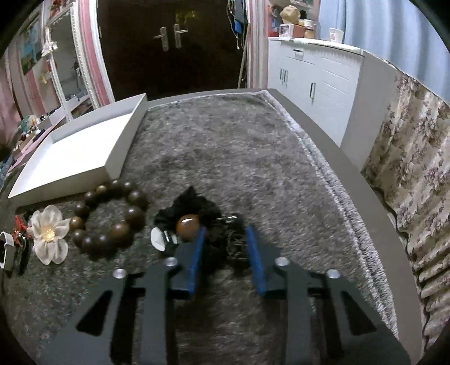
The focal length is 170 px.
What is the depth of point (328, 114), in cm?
71.3
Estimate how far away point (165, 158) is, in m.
0.203
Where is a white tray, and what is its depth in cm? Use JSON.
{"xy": [83, 154], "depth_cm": 23.4}
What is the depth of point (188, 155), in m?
0.204
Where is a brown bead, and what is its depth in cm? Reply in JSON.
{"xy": [188, 226], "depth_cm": 12.7}
